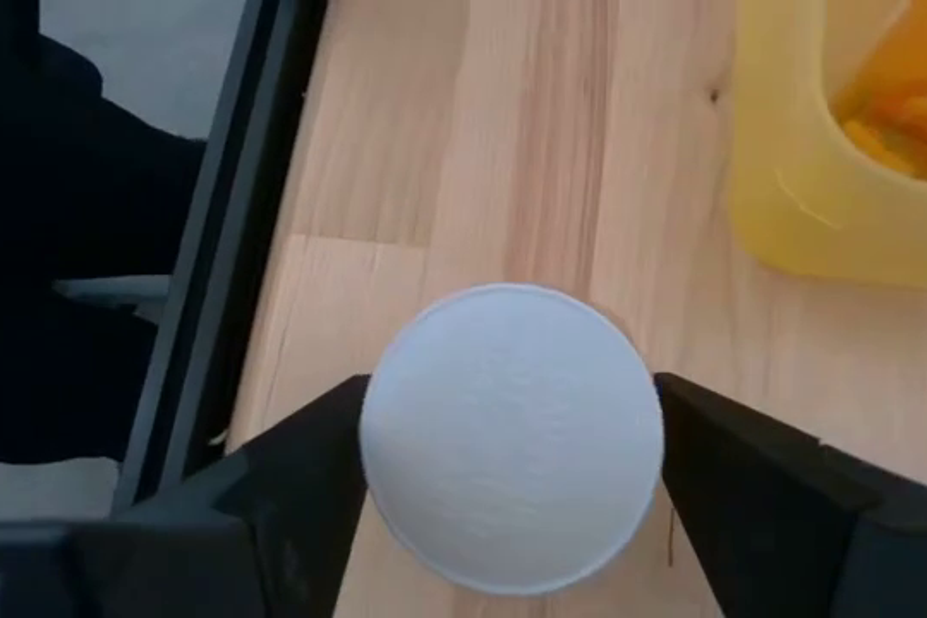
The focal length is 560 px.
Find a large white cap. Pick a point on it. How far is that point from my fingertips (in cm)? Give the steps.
Where the fingertips would meet: pixel (521, 401), depth ≈ 10.9 cm
Large white cap: pixel (514, 440), depth ≈ 7.3 cm
Ahead = object depth - fingertip depth = 7.3 - 10.9 = -3.6 cm
Right of the fingertips ≈ -0.4 cm
Down from the fingertips ≈ -0.1 cm
Total distance = √(ahead² + right² + down²) = √((-3.6)² + (-0.4)² + (-0.1)²) = 3.6 cm
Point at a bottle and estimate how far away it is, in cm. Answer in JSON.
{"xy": [926, 109], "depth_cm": 13.7}
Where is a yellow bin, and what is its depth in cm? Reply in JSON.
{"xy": [835, 217], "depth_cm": 10.6}
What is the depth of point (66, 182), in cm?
50.1
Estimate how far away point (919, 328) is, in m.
0.136
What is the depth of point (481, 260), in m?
0.156
